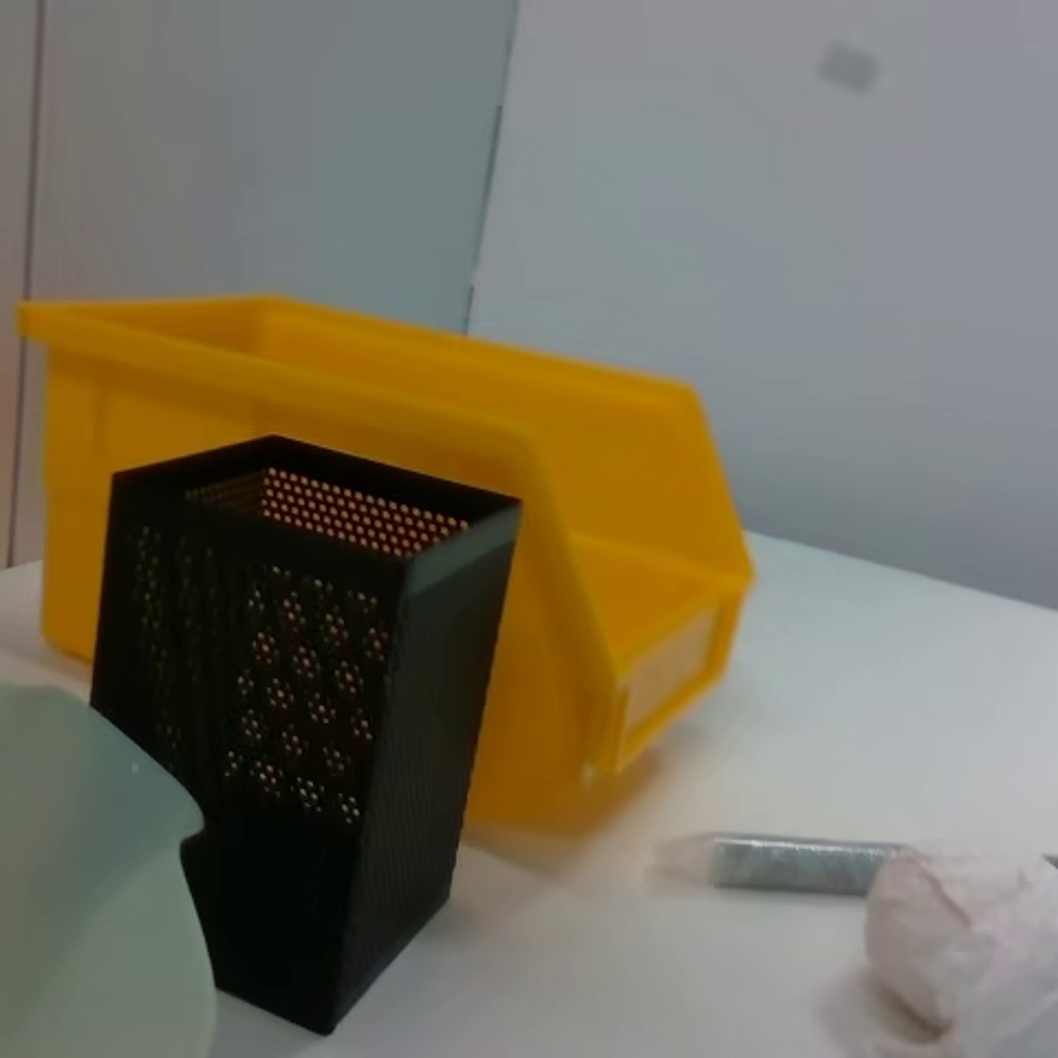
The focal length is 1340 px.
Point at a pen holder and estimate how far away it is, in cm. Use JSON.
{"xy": [309, 748], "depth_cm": 27.8}
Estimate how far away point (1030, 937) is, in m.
0.309
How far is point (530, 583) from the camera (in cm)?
35.6
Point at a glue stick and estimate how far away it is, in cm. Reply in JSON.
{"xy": [803, 862], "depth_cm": 38.0}
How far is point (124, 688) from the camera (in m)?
0.295
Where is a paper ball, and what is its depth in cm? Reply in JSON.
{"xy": [973, 935], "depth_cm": 31.6}
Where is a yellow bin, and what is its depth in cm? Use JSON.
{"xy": [538, 574], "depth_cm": 35.4}
